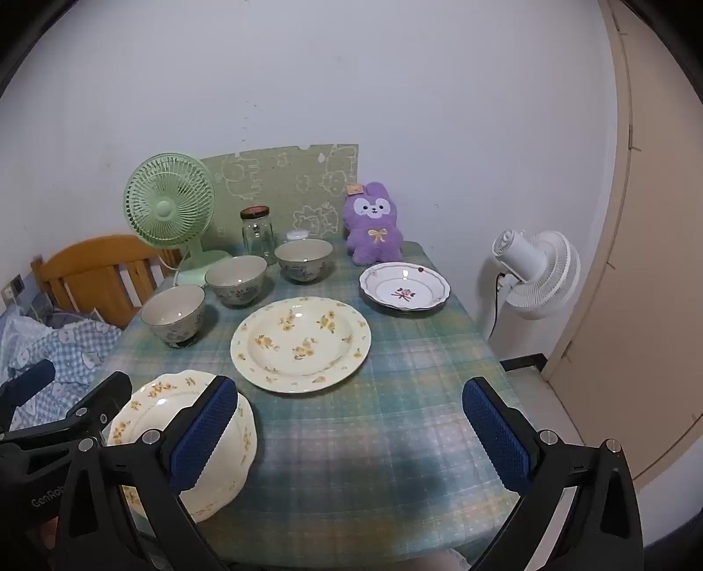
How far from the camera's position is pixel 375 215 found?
61.8cm

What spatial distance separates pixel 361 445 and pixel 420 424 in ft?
0.248

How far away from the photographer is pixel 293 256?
588mm

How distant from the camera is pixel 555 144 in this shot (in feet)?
1.965

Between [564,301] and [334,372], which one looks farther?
[564,301]

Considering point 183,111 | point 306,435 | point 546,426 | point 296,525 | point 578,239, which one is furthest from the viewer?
point 546,426

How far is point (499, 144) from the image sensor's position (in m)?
0.616

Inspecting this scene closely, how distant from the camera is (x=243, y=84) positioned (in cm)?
48.4

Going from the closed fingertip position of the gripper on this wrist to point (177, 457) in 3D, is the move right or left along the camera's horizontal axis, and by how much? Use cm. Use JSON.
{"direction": "left", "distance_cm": 5.0}

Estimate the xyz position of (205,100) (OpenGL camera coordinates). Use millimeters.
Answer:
(-378, 528, -489)

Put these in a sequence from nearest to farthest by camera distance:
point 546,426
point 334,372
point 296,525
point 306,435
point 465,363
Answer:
point 296,525, point 306,435, point 334,372, point 465,363, point 546,426

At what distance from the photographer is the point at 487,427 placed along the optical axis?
8.1cm

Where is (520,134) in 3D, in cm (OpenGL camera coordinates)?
(52.8, 51.6, -59.3)

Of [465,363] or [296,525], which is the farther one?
[465,363]

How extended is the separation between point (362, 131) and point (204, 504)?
2.565 ft

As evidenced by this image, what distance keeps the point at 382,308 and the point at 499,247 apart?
1.404ft

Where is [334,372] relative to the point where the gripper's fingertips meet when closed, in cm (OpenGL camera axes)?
(-2.0, -5.2, -19.8)

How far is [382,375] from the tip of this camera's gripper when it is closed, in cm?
24.8

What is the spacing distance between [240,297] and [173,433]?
1.408ft

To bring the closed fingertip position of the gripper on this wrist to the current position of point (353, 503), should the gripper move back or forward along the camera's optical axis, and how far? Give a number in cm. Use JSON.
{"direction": "forward", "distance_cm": 8.9}

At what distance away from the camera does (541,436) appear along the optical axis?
0.201 feet

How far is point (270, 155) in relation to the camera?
0.610 meters

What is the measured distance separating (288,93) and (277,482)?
30.44 inches

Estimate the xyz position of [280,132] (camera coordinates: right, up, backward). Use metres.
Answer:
(-0.176, 0.431, -0.578)

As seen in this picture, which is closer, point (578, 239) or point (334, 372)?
point (334, 372)

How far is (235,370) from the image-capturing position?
37.0 cm

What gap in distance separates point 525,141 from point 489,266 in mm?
460
